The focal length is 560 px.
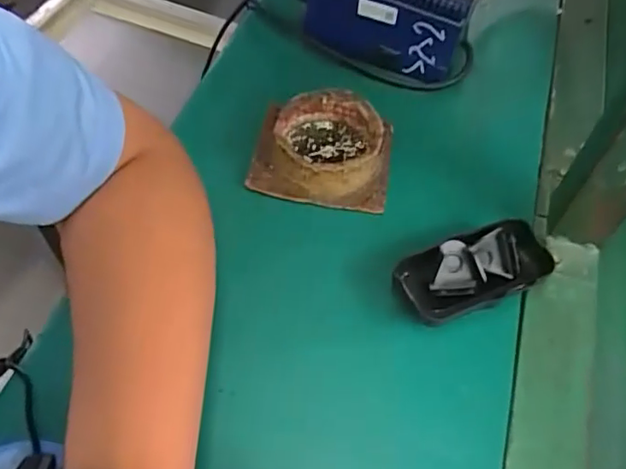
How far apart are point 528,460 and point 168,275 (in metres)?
0.244

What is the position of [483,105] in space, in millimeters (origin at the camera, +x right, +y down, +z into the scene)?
(192, -145, 628)

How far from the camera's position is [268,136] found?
46.0cm

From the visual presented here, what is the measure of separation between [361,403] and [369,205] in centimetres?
14.9

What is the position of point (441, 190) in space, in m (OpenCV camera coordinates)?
(0.165, -0.057, 0.714)

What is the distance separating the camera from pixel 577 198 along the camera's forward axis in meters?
0.389

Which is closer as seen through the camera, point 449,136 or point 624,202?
point 624,202

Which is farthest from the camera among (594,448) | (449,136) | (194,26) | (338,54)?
(194,26)

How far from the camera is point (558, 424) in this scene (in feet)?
1.160

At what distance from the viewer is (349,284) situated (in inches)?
16.38

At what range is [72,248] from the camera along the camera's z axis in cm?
31.7

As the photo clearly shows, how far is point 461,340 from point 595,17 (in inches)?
16.42

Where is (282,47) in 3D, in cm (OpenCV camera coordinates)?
(-3.1, -19.1, 57.0)

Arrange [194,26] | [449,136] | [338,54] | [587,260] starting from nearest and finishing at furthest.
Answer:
1. [587,260]
2. [338,54]
3. [449,136]
4. [194,26]

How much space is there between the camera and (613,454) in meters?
0.350

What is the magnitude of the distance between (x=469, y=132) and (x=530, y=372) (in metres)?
0.357

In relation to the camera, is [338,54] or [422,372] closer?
[422,372]

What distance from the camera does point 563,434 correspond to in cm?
35.1

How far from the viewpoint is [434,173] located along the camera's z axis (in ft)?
2.265

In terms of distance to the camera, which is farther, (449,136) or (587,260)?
(449,136)

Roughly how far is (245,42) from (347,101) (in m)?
0.194

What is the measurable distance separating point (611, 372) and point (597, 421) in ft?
0.127

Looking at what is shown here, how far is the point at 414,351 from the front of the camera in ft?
1.244
